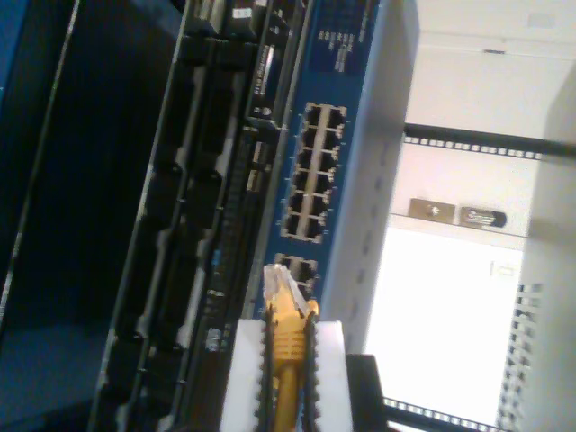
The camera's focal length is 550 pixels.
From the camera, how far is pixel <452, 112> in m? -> ~2.62 meters
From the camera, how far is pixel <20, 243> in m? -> ~0.40 meters
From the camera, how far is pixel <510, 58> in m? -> ~2.59 meters
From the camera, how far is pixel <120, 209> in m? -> ~0.51 meters
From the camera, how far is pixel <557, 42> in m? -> ~2.48 meters
